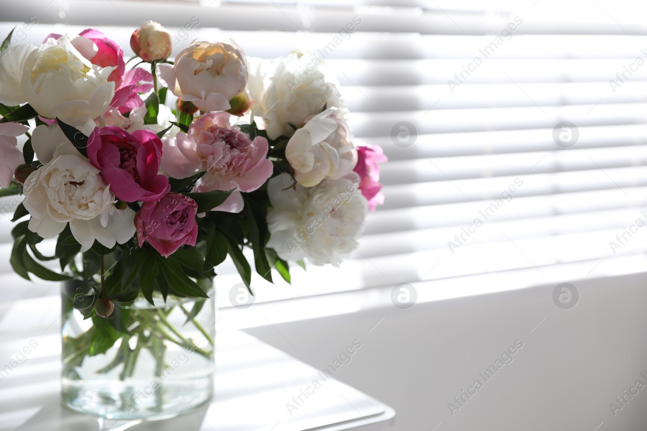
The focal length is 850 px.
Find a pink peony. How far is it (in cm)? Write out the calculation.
Pixel: (218, 155)
Endpoints: (164, 146), (273, 167)
Size in pixels = √((273 - 164)² + (167 - 146)²) = 111 px
Real size ≈ 11.0 cm
Distance from the camera = focal length × real size / size in pixels = 850 × 11.0 / 111 = 84.2 cm
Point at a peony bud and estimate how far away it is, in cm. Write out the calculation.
Pixel: (151, 42)
Endpoints: (132, 32), (170, 53)
Size in pixels = √((170 - 132)² + (53 - 32)²) = 43 px
Real size ≈ 4.5 cm
Distance from the camera = focal length × real size / size in pixels = 850 × 4.5 / 43 = 89.0 cm
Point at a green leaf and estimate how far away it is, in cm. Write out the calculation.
Pixel: (258, 243)
Endpoints: (248, 200), (267, 280)
Size in pixels = √((267 - 248)² + (280 - 200)²) = 82 px
Real size ≈ 9.1 cm
Distance from the camera = focal length × real size / size in pixels = 850 × 9.1 / 82 = 94.3 cm
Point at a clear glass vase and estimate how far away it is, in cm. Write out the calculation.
Pixel: (136, 355)
Endpoints: (63, 353), (213, 358)
Size in pixels = √((213 - 63)² + (358 - 353)²) = 150 px
Real size ≈ 16.8 cm
Distance from the camera = focal length × real size / size in pixels = 850 × 16.8 / 150 = 95.2 cm
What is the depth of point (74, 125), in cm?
79.5
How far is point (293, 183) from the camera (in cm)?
92.0
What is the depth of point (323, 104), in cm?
92.4
